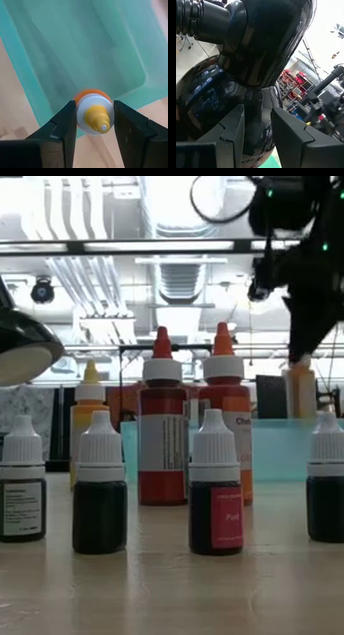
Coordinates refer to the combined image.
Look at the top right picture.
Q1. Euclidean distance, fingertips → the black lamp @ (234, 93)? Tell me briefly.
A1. Around 2.3 cm, I'd say.

